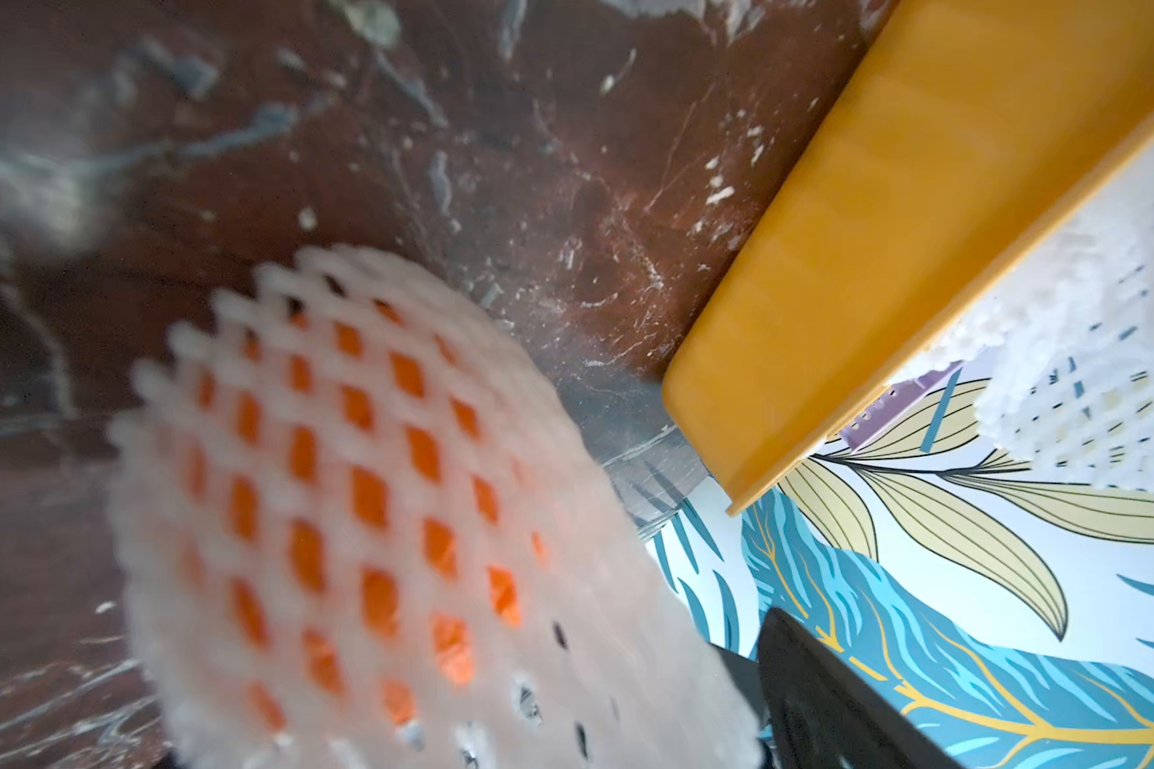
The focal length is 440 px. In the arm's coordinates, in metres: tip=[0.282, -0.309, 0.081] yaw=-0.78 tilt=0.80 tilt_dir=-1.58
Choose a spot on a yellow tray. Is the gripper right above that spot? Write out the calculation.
Yellow tray: at (1013, 89)
Where the gripper would land: (419, 410)
Offset right in the image: about 0.142 m
Offset up in the image: about 0.057 m
Image right, in the arm's axes = (cos(yaw), sin(yaw)) = (cos(-0.78), sin(-0.78)) = (0.711, -0.703)
Image up, in the arm's axes = (-sin(yaw), cos(yaw)) = (0.703, 0.711)
Move = offset right * image right + offset up * image up = 0.142 * (0.711, -0.703) + 0.057 * (0.703, 0.711) = (0.141, -0.059) m
New position = tip + move = (0.282, -0.309) + (0.141, -0.059) = (0.423, -0.368) m
Distance to move = sqrt(0.141^2 + (-0.059)^2) = 0.153 m
Lined up (within 0.02 m)? 0.153 >= 0.02, so no
